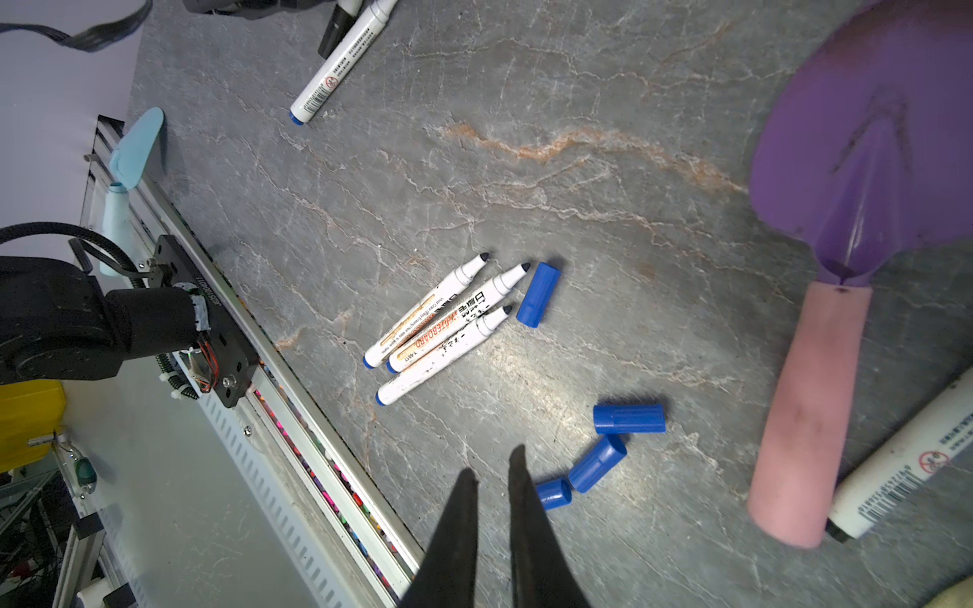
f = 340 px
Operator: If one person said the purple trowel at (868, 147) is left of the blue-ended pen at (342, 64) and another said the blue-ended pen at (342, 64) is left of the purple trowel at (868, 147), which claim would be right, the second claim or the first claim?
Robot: the second claim
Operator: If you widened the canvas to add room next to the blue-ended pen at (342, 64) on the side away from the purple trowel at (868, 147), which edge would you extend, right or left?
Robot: left
